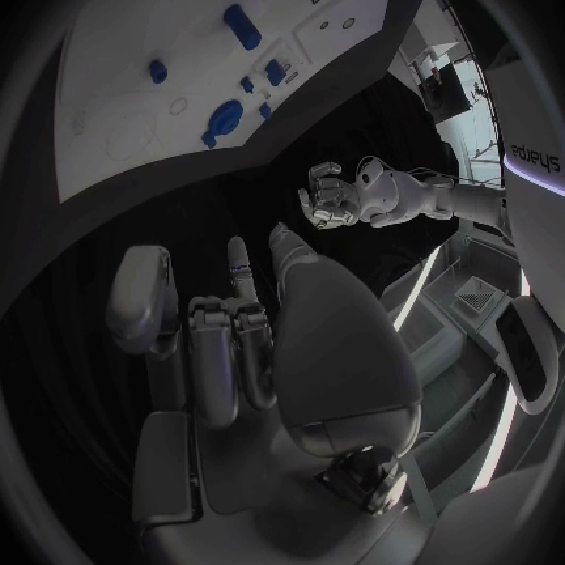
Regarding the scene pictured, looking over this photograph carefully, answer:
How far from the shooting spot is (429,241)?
119.8 centimetres

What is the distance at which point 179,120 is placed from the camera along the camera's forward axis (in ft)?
0.57

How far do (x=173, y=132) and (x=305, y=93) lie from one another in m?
0.33

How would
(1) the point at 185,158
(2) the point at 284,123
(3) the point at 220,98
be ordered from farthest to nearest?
(2) the point at 284,123 > (1) the point at 185,158 > (3) the point at 220,98

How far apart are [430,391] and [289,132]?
7.823ft

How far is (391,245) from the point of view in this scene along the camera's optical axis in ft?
4.12

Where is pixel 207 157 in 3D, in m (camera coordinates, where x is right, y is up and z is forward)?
(-0.169, 0.224, 0.338)

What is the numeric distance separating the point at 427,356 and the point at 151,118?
8.225ft

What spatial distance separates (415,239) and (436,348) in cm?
122.9

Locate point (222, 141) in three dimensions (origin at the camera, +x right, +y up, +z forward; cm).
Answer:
(-12.7, 23.9, 31.9)

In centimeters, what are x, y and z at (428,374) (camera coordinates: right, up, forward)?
(169.3, -86.7, 153.3)

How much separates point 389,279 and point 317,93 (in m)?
1.37

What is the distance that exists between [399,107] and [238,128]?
130.4 centimetres

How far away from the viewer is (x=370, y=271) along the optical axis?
4.329 feet

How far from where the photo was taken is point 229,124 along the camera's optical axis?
0.784 ft

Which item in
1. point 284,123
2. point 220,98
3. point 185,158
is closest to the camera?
point 220,98

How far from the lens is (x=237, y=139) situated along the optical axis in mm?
356

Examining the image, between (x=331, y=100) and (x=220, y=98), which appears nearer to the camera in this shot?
(x=220, y=98)

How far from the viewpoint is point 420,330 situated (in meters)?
1.87

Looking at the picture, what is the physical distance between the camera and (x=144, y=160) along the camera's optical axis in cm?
18.1

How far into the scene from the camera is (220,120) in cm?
22.0

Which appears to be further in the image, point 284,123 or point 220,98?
point 284,123
